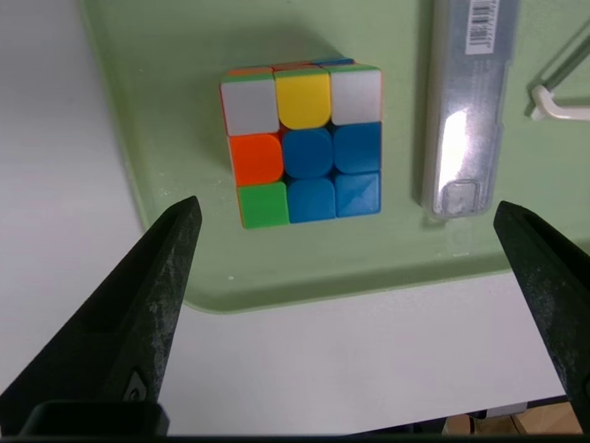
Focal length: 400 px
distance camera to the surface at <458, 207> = 20.5 cm
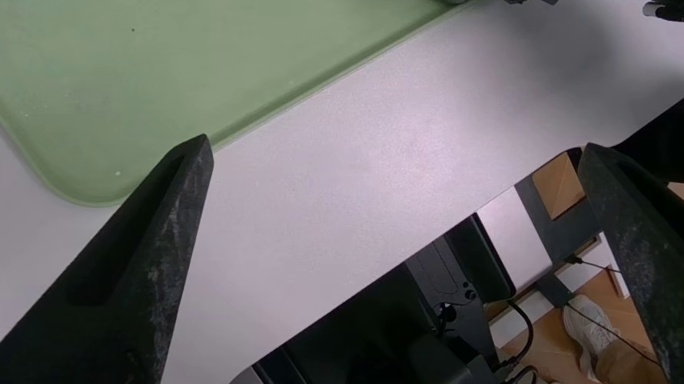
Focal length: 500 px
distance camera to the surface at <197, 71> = 31.4 cm
